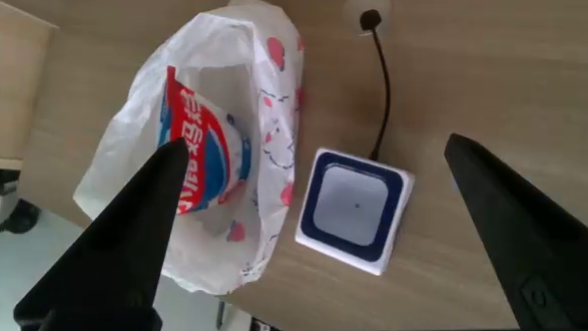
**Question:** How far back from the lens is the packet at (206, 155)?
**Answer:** about 0.368 m

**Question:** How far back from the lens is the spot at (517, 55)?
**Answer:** about 0.326 m

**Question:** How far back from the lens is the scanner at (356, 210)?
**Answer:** about 0.313 m

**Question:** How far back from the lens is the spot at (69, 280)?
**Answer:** about 0.066 m

